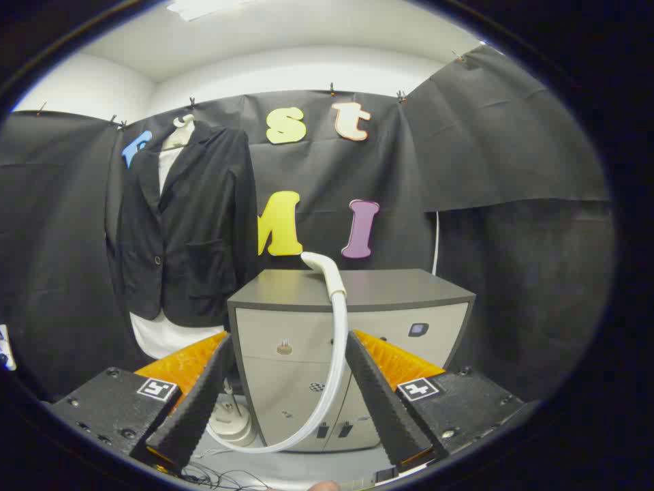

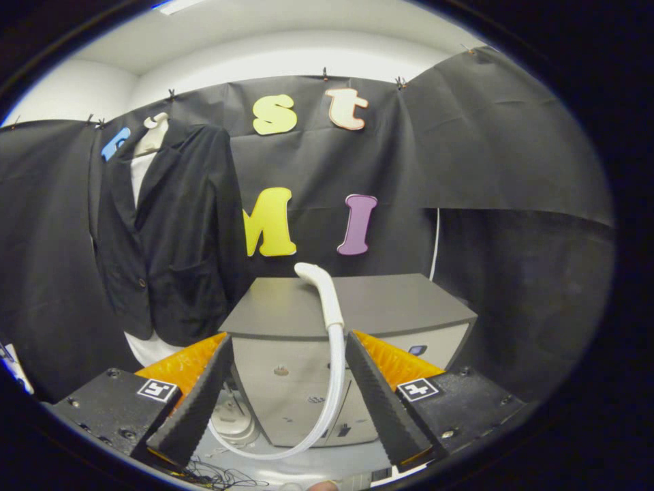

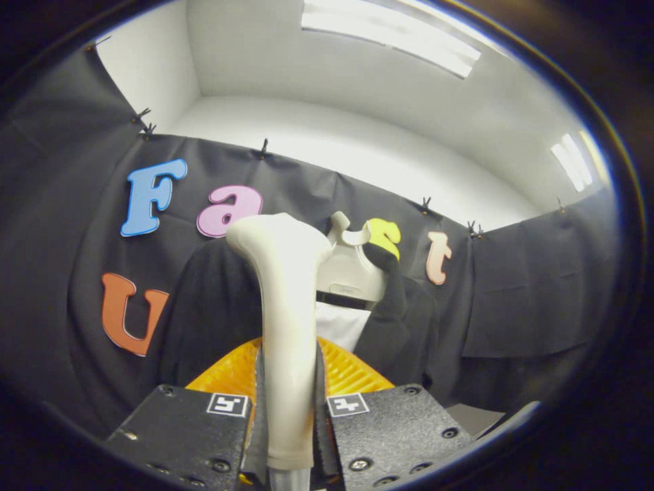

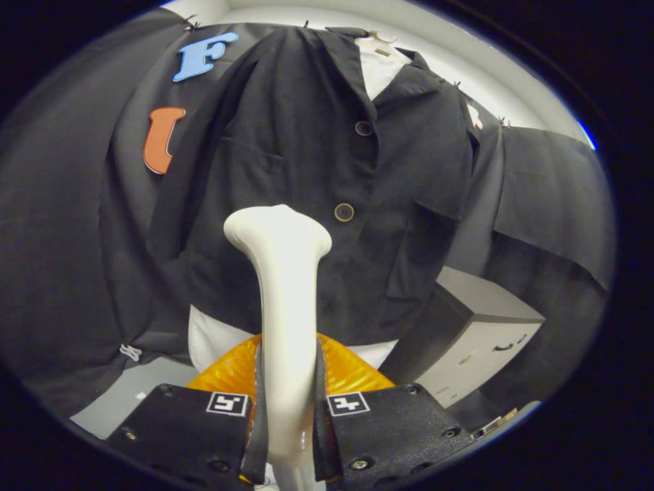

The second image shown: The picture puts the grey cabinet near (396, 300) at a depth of 19.9 inches.
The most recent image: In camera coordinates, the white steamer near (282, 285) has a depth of 4.8 inches.
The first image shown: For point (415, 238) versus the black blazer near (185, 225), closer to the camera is the black blazer near (185, 225).
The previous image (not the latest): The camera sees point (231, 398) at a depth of 2.2 inches.
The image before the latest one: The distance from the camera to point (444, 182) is 49.6 inches.
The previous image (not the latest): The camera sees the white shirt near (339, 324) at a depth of 9.9 inches.
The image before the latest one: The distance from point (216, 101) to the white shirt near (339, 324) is 73.8 inches.
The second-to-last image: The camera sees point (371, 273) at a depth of 12.3 inches.
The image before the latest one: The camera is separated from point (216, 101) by 47.5 inches.
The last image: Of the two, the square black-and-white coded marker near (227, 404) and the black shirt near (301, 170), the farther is the black shirt.
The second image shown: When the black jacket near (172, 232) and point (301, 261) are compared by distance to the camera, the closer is the black jacket near (172, 232).
